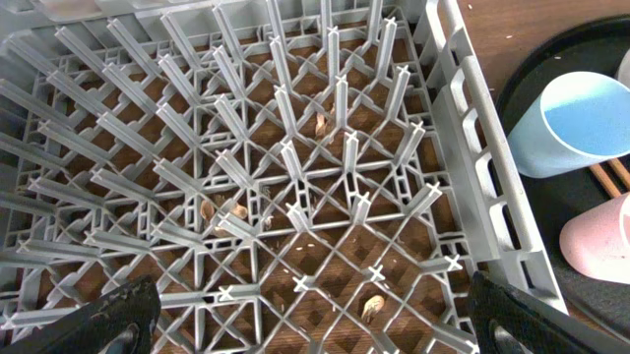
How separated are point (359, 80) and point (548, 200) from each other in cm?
23.3

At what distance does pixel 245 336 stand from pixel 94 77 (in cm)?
35.8

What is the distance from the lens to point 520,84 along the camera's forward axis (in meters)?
0.356

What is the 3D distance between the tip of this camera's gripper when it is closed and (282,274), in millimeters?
225

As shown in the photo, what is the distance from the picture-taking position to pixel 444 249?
301 millimetres

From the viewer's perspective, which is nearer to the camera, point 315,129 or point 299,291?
point 299,291

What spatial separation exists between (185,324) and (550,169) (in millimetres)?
363

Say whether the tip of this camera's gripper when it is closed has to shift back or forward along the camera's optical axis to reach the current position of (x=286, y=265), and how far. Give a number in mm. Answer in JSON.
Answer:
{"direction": "forward", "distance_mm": 212}

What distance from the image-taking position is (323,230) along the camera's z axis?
1.042 feet

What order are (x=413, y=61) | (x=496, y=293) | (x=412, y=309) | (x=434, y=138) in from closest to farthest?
(x=496, y=293), (x=412, y=309), (x=434, y=138), (x=413, y=61)

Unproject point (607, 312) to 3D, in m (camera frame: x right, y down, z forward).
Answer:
(0.260, 0.120, 0.282)

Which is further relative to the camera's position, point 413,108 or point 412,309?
point 413,108

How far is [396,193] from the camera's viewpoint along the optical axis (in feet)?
1.042

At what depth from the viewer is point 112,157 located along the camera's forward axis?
14.10 inches

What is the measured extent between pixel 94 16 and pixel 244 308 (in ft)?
1.207

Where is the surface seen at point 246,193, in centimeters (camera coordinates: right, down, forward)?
(-7.2, 1.6, 33.0)

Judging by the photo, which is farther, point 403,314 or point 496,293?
point 403,314

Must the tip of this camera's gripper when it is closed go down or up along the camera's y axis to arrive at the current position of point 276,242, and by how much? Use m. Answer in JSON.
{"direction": "down", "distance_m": 0.030}

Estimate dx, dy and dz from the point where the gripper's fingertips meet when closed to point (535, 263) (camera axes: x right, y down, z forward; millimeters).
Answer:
(150, 24, 119)

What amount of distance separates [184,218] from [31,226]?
0.567 feet

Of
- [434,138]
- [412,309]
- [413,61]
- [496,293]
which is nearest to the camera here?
[496,293]

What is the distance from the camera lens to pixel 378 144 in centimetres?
33.4

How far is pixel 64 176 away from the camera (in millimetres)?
354

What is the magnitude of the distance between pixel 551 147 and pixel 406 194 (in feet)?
0.411

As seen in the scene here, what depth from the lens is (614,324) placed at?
278 mm

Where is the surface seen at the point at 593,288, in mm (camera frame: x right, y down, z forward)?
(252, 101, 288)

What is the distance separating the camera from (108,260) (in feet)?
1.040
